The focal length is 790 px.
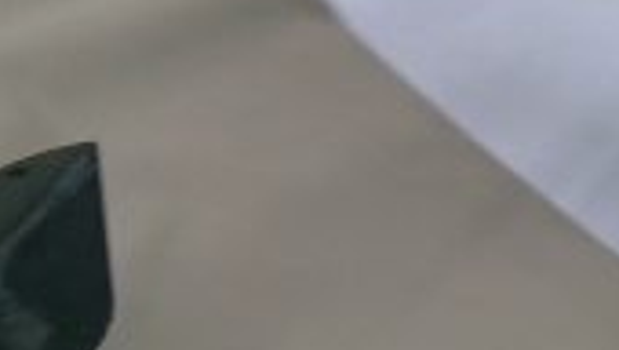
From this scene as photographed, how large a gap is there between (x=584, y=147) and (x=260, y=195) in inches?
5.84

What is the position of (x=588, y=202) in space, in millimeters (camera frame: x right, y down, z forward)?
(107, 10, 296)

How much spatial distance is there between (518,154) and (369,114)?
62mm

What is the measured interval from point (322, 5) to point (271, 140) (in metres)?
0.089

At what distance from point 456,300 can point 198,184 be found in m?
0.086

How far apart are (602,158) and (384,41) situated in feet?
0.334

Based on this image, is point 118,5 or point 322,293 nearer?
point 322,293

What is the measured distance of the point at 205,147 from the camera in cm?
25.4

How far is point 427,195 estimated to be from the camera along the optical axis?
10.59 inches

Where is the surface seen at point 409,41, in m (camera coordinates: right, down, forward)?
(0.043, -0.057, 0.335)

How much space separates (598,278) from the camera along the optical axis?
26.4 cm

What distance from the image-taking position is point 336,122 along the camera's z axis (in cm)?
28.2

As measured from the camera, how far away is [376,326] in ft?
0.732

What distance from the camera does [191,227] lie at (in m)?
0.230

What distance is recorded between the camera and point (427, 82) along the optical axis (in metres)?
0.319

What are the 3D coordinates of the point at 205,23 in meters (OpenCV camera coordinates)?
(-0.038, -0.056, 0.297)

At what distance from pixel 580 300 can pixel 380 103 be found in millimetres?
102

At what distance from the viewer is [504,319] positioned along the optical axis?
23.9cm

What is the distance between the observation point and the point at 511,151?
0.303 m
